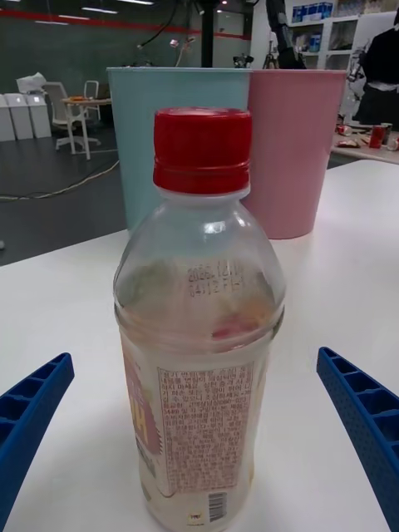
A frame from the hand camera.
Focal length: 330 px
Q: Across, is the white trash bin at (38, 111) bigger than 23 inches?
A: no
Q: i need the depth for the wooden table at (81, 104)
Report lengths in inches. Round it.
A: 167
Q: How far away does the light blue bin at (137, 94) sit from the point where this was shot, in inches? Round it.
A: 12
